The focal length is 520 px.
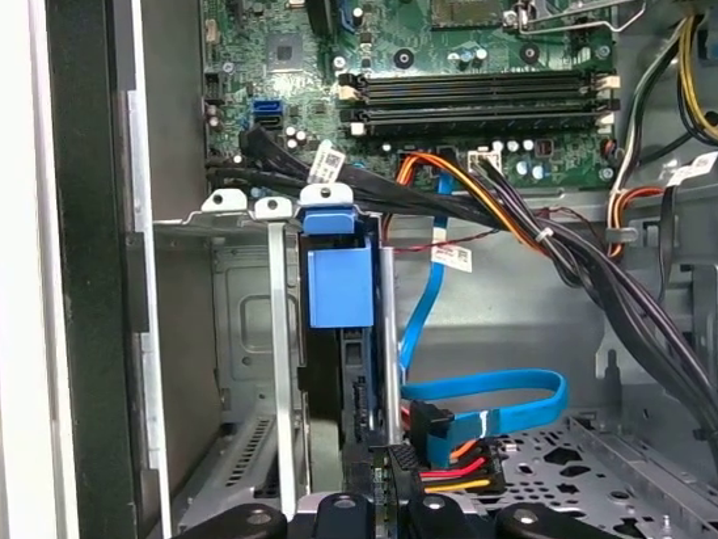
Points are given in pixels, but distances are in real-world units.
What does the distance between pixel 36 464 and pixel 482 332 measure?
30.9 centimetres

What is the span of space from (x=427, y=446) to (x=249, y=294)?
0.183 metres

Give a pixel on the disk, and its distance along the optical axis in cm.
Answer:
[338, 282], 17.6 cm

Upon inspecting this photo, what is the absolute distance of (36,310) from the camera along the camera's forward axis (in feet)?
1.094

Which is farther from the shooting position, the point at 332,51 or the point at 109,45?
the point at 332,51

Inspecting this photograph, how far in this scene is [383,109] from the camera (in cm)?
31.0

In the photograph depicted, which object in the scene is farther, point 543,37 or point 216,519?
point 543,37

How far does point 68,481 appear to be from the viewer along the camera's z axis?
33.9 centimetres

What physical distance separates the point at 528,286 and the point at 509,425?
164 mm

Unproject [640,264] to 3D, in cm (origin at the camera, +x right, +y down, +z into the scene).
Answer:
(14.9, -0.3, 27.7)

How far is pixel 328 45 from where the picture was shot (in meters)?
0.313

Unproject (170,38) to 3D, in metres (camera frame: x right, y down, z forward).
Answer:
(-0.091, -0.111, 0.247)

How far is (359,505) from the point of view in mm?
111

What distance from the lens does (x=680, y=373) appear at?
0.210 metres

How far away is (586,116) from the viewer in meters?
0.294

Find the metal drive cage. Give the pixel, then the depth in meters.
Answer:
[239,342], 0.331 meters

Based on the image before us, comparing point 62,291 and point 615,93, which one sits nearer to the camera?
point 62,291

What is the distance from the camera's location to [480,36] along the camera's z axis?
1.027 ft

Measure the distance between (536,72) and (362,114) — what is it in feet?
0.353
